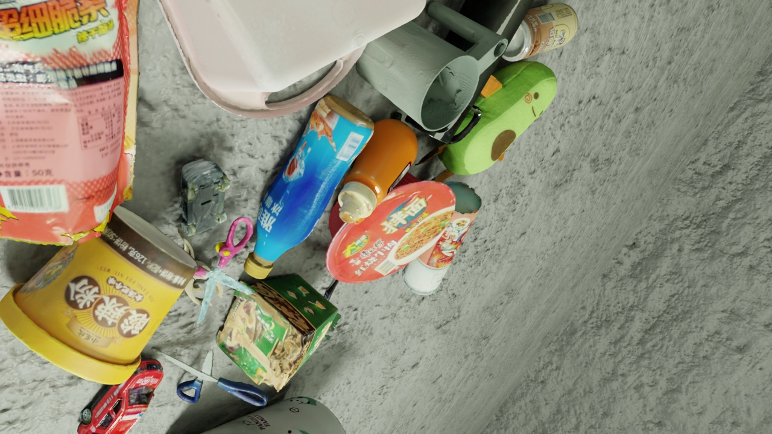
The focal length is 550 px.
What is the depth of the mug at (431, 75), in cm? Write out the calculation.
Edges: (481, 24), (405, 115)
Actual size across the line of sight ≈ 12.2 cm
Size in pixels = sqrt((481 - 405)^2 + (115 - 24)^2) = 119 px
Depth = focal length * actual size / size in pixels = 550 * 12.2 / 119 = 56.4 cm
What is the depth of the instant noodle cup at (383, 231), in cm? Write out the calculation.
Edges: (327, 250), (453, 214)
Actual size across the line of sight ≈ 17.5 cm
Size in pixels = sqrt((453 - 327)^2 + (250 - 214)^2) = 131 px
Depth = focal length * actual size / size in pixels = 550 * 17.5 / 131 = 73.5 cm
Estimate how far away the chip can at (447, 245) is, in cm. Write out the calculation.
Edges: (467, 184), (414, 293)
Actual size across the line of sight ≈ 19.6 cm
Size in pixels = sqrt((467 - 414)^2 + (293 - 184)^2) = 121 px
Depth = focal length * actual size / size in pixels = 550 * 19.6 / 121 = 89.1 cm
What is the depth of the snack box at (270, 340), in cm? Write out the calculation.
Edges: (309, 283), (238, 366)
Actual size across the line of sight ≈ 14.3 cm
Size in pixels = sqrt((309 - 238)^2 + (366 - 283)^2) = 109 px
Depth = focal length * actual size / size in pixels = 550 * 14.3 / 109 = 72.2 cm
